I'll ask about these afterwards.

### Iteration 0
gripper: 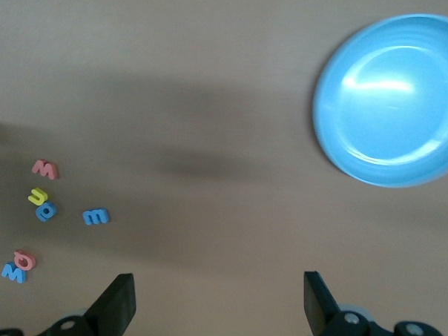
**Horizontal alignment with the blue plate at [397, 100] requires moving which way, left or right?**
Right


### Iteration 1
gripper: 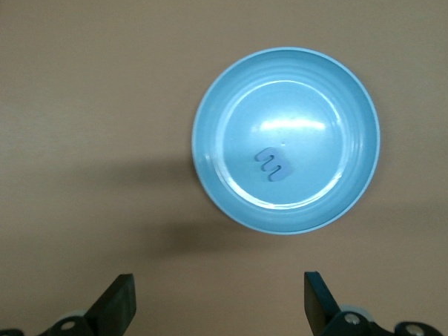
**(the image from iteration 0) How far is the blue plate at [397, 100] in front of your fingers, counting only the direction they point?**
200 mm


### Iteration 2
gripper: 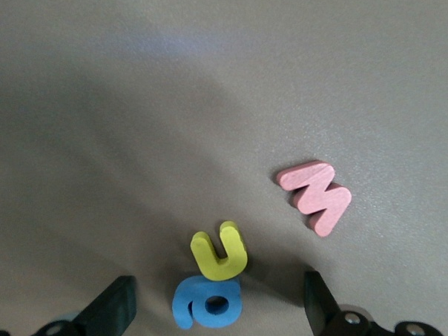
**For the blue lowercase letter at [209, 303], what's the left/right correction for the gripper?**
Left: 4 mm

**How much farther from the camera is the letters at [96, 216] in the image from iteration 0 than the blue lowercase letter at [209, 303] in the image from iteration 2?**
306 mm


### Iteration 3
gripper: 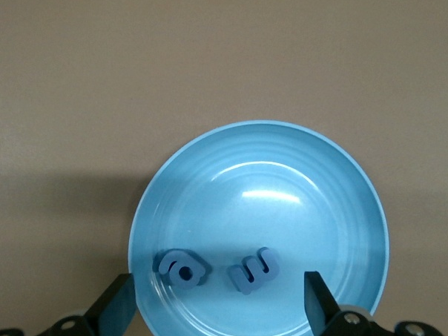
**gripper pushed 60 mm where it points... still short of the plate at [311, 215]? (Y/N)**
Y

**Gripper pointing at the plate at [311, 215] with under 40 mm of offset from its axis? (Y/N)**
N


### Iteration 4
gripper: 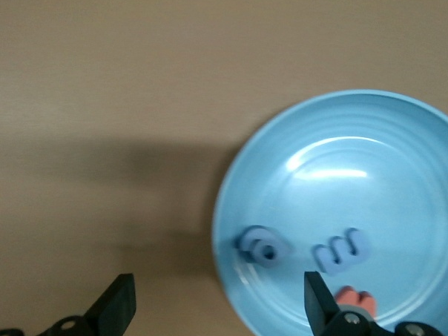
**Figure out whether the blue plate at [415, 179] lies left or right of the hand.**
Right


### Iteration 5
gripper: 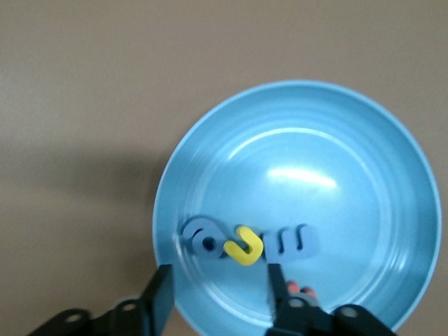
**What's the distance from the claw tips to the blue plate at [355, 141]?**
135 mm

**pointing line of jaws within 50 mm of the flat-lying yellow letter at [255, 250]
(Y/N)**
Y

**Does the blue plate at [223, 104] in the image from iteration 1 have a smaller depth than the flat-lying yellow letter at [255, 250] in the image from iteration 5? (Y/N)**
N

